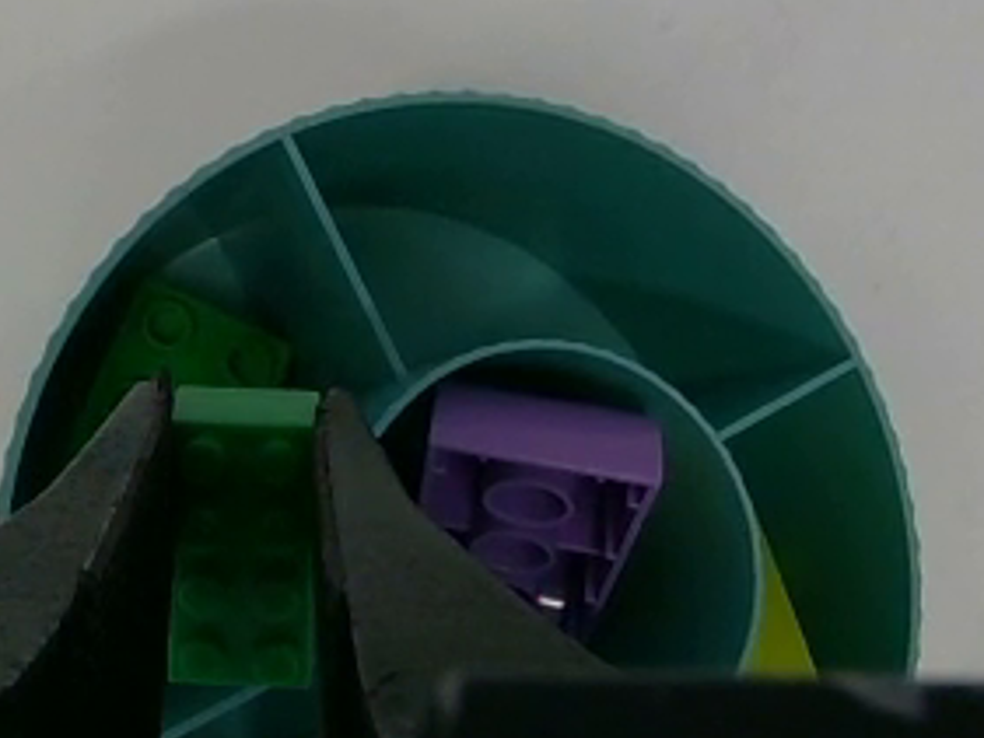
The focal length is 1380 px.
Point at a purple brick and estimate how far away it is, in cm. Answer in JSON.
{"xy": [541, 484], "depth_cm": 18.6}
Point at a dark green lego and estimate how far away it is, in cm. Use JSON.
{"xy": [246, 568], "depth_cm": 13.8}
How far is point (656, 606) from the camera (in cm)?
20.0
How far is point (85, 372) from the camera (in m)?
0.24
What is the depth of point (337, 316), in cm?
22.3
